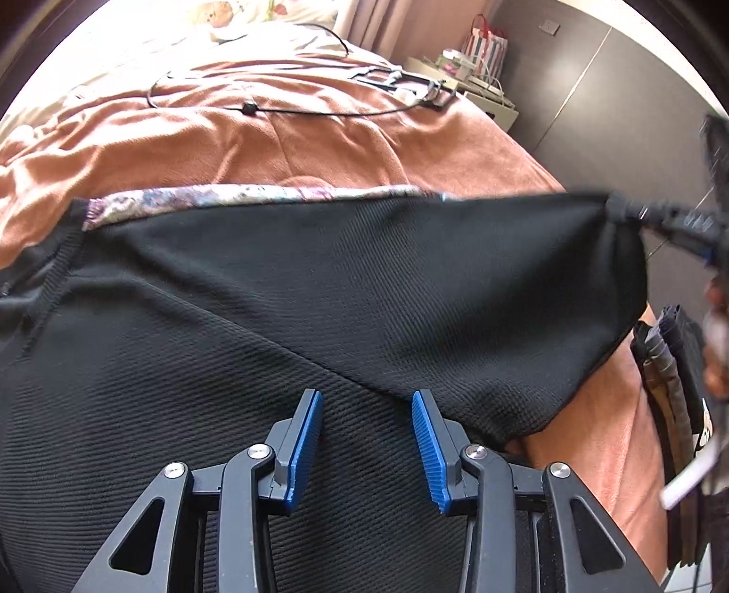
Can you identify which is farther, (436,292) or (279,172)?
(279,172)

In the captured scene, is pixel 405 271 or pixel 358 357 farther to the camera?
pixel 405 271

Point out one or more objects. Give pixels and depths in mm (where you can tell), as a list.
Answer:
- sleeve [456, 286]: 159 mm
- black knit shirt [221, 347]: 119 mm
- floral trim band [249, 196]
- orange bedcover [315, 139]: 217 mm

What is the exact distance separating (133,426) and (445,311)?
16.5cm

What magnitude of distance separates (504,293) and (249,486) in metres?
0.156

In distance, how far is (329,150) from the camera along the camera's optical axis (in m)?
0.219

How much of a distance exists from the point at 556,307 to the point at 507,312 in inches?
1.64

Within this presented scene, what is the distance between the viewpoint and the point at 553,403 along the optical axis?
126mm

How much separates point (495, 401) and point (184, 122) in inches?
11.84

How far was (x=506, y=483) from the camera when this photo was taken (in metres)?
0.058

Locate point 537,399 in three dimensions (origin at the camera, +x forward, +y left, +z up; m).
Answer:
(0.126, -0.092, -0.053)

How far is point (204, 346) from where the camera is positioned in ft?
0.384

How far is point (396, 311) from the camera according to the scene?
0.153 metres

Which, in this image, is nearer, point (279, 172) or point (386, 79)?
point (279, 172)

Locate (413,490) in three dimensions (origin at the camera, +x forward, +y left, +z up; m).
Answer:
(0.109, -0.023, -0.088)

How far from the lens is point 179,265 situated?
0.138m

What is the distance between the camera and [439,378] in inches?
5.38

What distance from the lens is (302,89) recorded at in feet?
0.796
